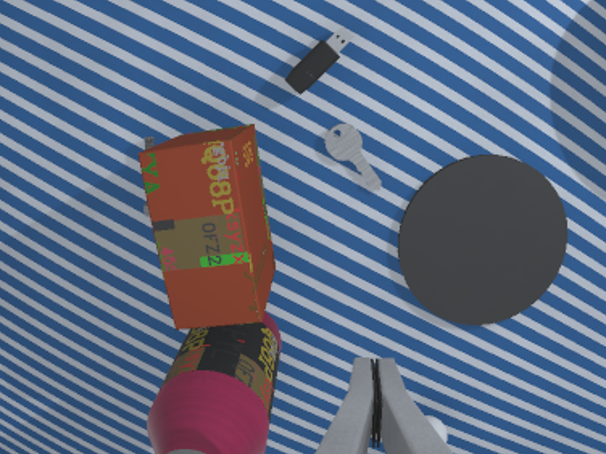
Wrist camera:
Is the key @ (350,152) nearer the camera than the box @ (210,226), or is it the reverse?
box

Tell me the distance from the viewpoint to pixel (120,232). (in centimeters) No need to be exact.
29

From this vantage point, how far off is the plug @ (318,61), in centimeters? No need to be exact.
25

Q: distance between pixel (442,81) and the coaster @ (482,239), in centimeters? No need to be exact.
9

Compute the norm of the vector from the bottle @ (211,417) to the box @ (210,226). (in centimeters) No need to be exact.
8

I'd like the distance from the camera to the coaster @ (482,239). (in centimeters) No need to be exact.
28

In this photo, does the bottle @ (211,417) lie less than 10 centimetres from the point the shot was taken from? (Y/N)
N.

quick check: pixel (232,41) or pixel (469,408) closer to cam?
pixel (232,41)

